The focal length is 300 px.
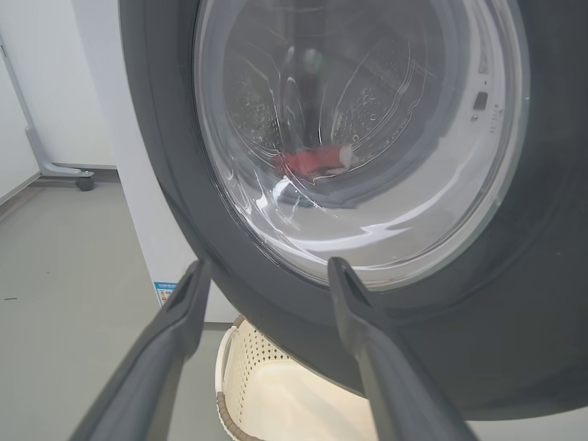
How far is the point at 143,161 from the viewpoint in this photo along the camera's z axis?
1.225 ft

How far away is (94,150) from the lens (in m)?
1.004

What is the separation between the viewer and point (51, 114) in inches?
36.97

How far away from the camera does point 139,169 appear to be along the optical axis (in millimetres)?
381

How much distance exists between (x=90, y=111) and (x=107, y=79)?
0.796 metres

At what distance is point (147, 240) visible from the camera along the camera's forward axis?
0.447 m

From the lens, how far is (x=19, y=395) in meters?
0.361

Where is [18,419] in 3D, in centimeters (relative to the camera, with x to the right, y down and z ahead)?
(-37.1, 27.0, 34.0)

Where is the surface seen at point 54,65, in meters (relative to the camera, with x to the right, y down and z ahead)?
(-0.747, -0.489, 0.861)

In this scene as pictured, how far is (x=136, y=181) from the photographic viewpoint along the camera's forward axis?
1.287ft

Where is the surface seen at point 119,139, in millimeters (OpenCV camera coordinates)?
(-221, -103, 363)

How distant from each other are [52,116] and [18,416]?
98.1 centimetres

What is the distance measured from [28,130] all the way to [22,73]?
0.187 m

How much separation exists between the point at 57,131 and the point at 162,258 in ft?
2.890

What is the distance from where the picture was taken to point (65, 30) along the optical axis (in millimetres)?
811

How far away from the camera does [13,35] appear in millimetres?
807
